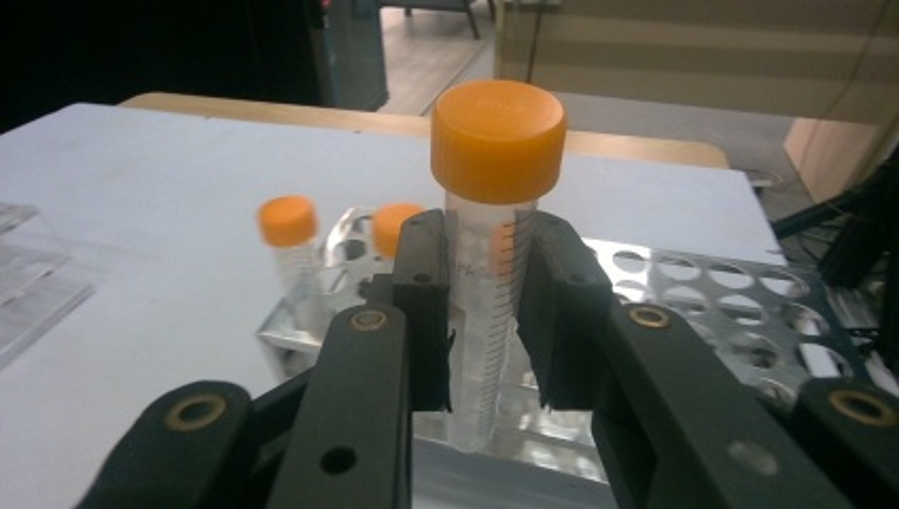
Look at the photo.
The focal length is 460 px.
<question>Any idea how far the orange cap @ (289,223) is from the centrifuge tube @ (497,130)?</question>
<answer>128 millimetres</answer>
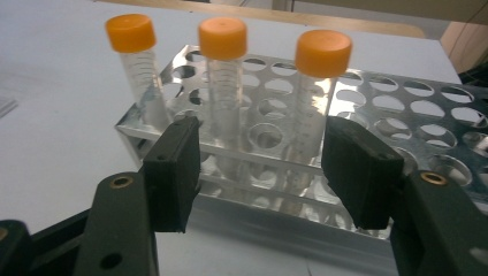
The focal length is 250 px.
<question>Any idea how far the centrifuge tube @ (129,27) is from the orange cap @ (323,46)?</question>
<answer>84 millimetres</answer>
